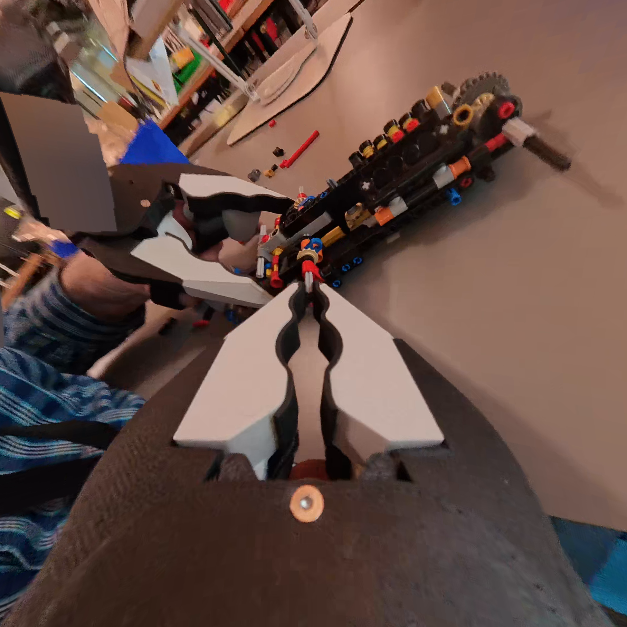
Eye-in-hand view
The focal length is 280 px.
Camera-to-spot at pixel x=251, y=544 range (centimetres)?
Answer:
Around 4.5 cm.
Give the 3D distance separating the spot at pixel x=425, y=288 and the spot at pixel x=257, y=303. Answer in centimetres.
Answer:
Just about 10.3 cm.
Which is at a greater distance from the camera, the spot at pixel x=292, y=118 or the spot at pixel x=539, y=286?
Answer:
That would be the spot at pixel x=292, y=118.
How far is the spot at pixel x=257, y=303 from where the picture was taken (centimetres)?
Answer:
Its depth is about 18.4 cm.
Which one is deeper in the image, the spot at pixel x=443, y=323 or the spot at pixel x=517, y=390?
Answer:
The farther one is the spot at pixel x=443, y=323.
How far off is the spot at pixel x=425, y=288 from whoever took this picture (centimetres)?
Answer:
14.1 cm or so.
